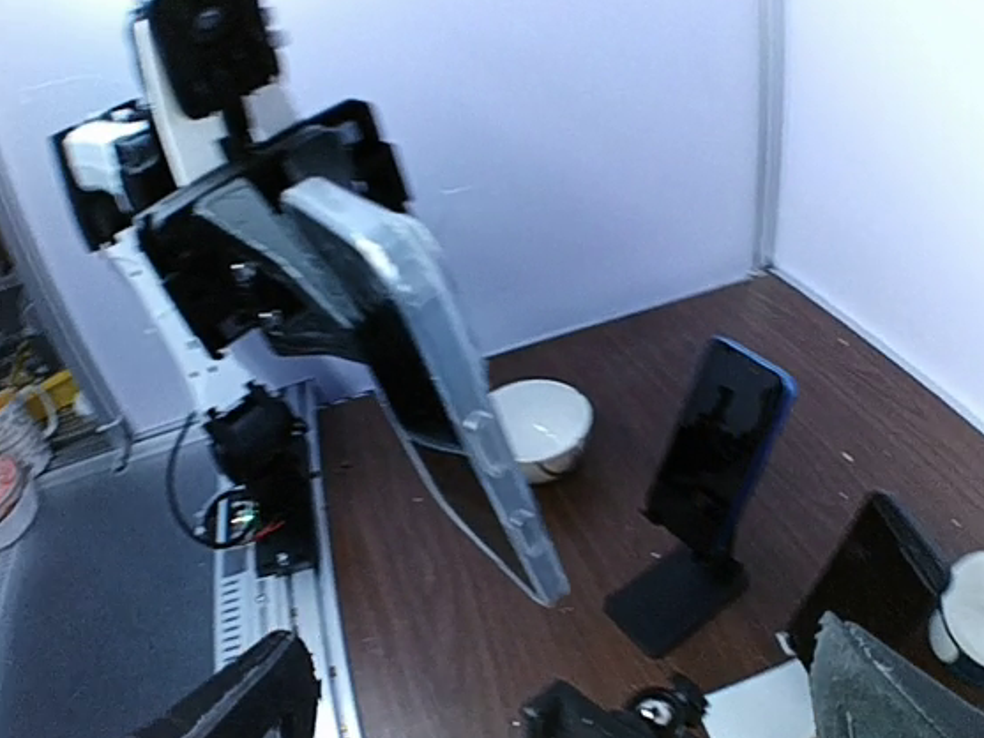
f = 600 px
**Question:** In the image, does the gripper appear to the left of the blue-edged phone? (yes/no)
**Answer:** Yes.

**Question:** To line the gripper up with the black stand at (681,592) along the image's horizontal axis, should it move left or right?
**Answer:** Right.

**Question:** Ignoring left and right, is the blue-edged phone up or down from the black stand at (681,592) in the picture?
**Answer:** Up.

